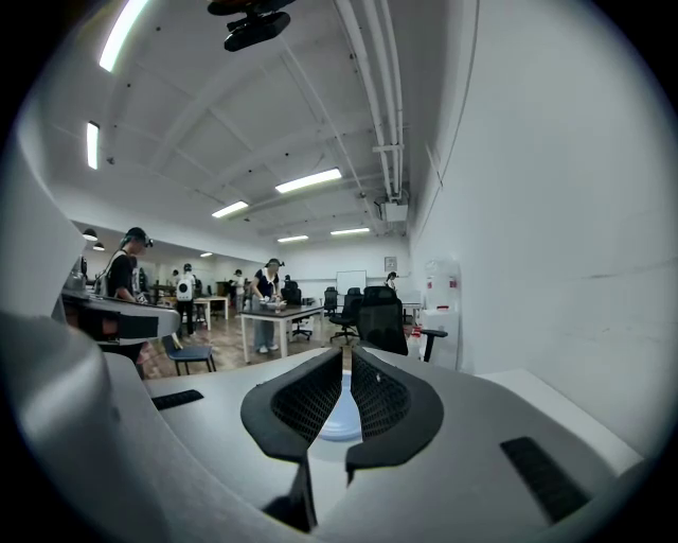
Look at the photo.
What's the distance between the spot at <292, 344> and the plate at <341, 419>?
~2.88 m.
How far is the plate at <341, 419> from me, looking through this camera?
~0.29 m.
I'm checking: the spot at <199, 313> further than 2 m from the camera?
Yes.
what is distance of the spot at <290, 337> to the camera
~2.96 m.
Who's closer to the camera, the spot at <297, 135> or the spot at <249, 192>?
The spot at <297, 135>.
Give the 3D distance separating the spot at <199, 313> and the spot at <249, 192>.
~3.41 m.
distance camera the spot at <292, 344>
~2.78 m.
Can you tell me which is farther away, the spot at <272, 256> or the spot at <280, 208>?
The spot at <272, 256>.
